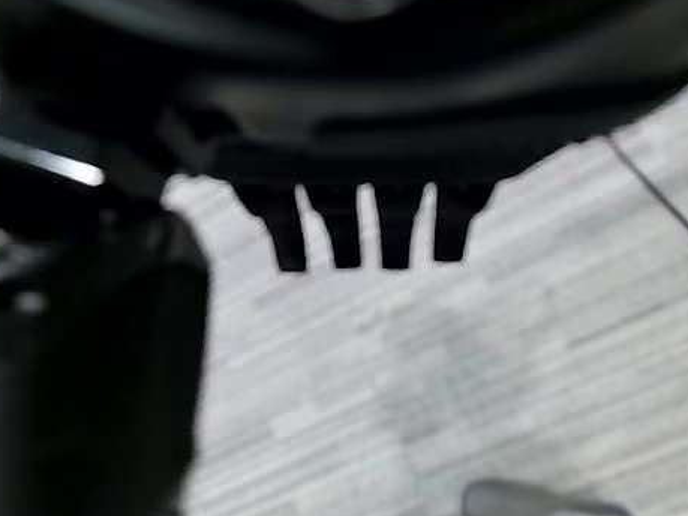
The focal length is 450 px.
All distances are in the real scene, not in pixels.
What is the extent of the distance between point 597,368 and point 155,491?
1.999 ft

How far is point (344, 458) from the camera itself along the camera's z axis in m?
0.643

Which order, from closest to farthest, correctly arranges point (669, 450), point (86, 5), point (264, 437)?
1. point (86, 5)
2. point (669, 450)
3. point (264, 437)

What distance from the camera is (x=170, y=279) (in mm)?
77

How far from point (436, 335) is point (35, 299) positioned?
598 millimetres

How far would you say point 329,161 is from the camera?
0.076 metres

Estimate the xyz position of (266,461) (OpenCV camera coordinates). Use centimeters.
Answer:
(-11.7, 30.7, 68.1)

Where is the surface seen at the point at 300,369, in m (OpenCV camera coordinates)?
(-0.065, 0.170, 0.685)

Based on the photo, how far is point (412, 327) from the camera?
0.644m

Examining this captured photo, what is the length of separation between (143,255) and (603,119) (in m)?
0.070

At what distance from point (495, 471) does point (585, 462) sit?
0.116 meters

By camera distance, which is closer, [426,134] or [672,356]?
[426,134]

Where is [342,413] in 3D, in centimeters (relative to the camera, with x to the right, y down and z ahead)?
(-0.2, 22.8, 65.5)

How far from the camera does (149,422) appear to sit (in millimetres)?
89

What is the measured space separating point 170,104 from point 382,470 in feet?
2.141

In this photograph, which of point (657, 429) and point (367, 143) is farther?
point (657, 429)

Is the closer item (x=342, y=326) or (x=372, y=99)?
(x=372, y=99)

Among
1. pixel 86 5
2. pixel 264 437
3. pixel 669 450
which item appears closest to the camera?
pixel 86 5

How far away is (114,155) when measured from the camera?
6.5 cm

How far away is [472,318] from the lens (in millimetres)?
621

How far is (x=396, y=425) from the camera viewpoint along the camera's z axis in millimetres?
628

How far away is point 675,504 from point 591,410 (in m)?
0.144

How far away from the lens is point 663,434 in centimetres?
52.7
